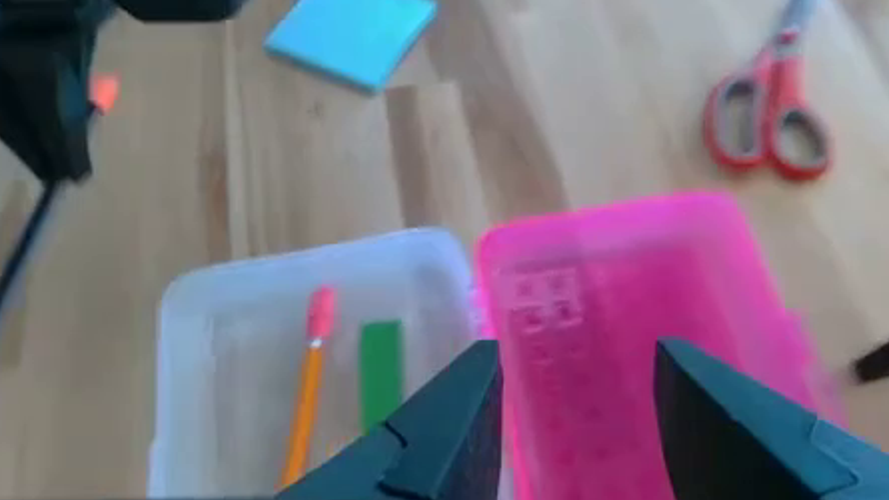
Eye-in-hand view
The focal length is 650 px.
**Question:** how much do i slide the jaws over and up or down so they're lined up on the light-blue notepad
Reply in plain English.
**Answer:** About 11.9 cm to the left and 4.3 cm up.

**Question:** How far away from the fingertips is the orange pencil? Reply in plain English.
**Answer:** roughly 22.3 cm

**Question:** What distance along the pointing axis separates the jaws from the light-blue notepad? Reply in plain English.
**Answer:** Something like 31.9 cm.

